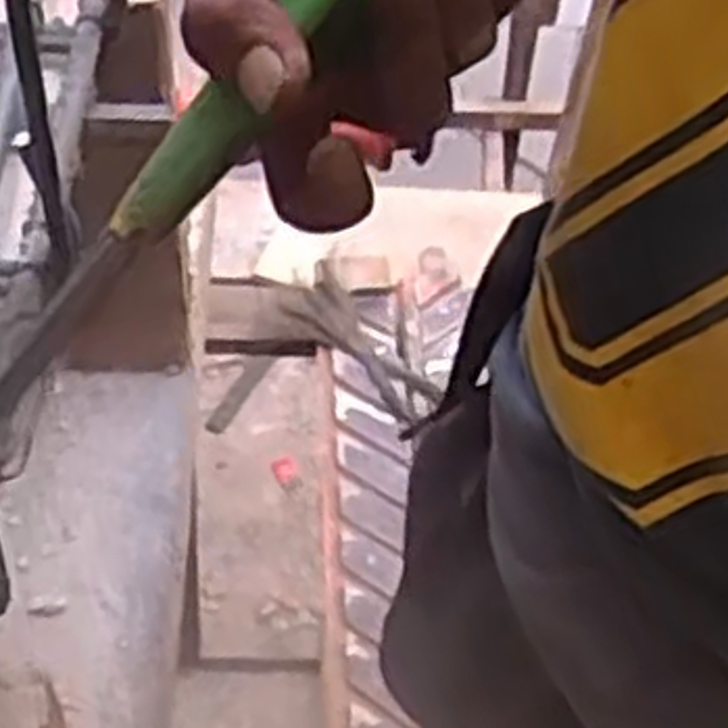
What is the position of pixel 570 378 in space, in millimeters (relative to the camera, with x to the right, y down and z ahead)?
(63, 5, 423)

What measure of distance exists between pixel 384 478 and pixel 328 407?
6.30 inches

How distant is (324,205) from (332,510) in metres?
1.337

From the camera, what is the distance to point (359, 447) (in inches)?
71.09

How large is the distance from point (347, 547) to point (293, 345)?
38.2 centimetres

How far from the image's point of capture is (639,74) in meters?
0.361

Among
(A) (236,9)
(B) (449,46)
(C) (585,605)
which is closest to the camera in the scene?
(A) (236,9)

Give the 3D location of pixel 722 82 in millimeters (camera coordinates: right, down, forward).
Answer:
(85, -67, 335)

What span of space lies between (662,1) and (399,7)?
0.234 ft

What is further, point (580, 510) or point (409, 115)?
point (580, 510)

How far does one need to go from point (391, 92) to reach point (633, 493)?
0.461ft

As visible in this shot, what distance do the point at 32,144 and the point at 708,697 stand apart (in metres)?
0.283

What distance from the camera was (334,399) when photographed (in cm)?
189.4

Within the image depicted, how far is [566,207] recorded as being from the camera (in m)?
0.405

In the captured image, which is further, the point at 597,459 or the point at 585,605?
the point at 585,605

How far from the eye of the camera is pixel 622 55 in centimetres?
36.4

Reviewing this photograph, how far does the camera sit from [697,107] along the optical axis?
13.66 inches

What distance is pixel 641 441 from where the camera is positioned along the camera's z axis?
0.420 meters

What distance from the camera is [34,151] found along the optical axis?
45.8 centimetres

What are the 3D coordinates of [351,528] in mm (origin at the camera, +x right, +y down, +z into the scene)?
(-15, 203, 1706)

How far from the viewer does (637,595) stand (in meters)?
0.459

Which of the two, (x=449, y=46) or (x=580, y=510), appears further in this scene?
(x=580, y=510)

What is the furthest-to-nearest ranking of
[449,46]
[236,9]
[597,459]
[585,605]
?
[585,605]
[597,459]
[449,46]
[236,9]
